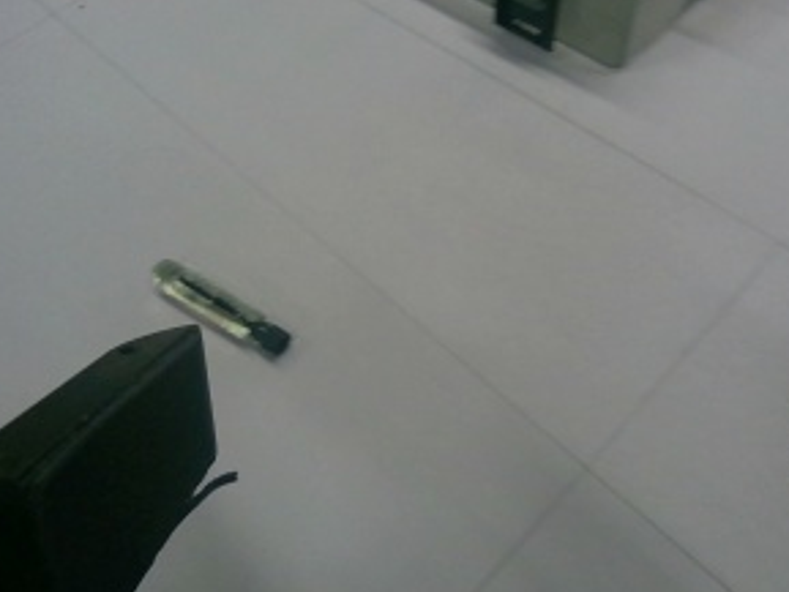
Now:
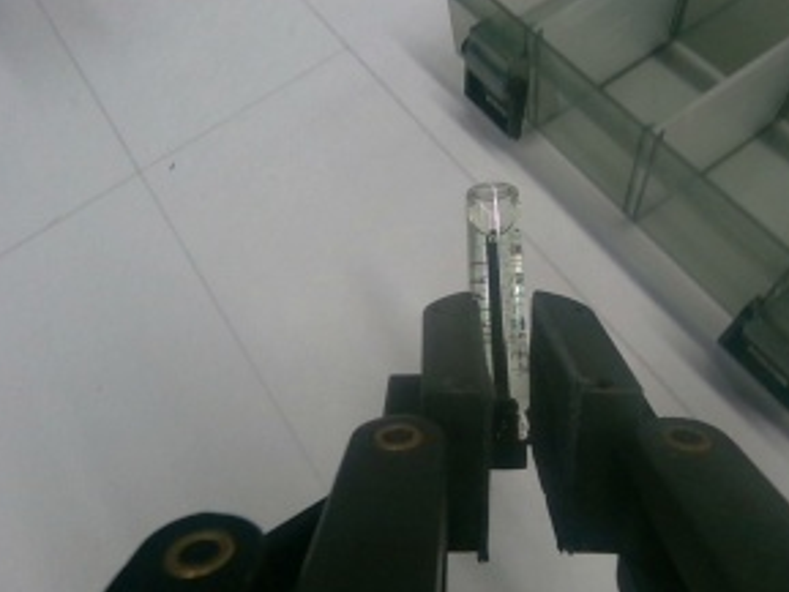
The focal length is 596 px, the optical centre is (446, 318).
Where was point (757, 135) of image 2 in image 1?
out of view
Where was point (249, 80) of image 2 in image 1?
out of view
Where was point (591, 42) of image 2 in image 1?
out of view
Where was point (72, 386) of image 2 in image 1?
[16, 147]
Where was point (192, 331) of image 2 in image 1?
[112, 98]
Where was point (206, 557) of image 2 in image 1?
on the gripper
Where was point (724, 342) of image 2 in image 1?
[498, 20]
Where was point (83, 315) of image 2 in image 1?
[19, 105]
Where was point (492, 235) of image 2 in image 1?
out of view
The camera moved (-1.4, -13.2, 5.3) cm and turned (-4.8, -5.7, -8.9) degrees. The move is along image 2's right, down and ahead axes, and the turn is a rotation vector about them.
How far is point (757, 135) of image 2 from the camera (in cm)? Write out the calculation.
In image 1: out of view, so can't triangulate
Depth by eye ≈ 19.1 cm
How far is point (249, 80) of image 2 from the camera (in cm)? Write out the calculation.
In image 1: out of view, so can't triangulate
Depth by eye ≈ 23.1 cm
